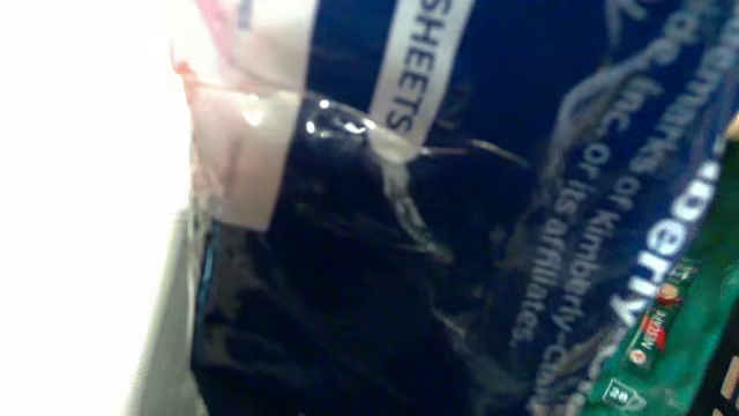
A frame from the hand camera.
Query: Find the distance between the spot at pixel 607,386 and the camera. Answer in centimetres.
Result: 22.3 centimetres
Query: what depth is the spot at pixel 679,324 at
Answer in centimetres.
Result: 20.8 centimetres
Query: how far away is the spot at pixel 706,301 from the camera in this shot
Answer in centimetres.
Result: 20.4 centimetres
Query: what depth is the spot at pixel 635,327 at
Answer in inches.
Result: 8.6 inches
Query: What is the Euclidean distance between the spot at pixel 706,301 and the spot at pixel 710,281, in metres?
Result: 0.011 metres
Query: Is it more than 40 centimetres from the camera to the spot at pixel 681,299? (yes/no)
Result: no
